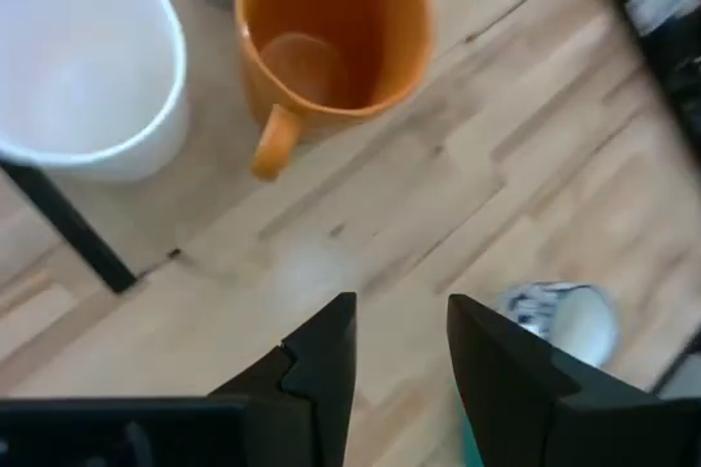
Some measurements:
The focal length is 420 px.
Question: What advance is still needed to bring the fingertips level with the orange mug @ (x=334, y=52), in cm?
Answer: 20 centimetres

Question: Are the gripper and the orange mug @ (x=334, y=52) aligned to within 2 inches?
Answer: no

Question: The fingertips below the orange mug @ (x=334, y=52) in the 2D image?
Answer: yes

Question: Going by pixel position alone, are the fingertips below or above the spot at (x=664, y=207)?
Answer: below

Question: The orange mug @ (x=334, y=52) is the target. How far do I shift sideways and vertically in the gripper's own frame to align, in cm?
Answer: 3 centimetres to the left, 8 centimetres up

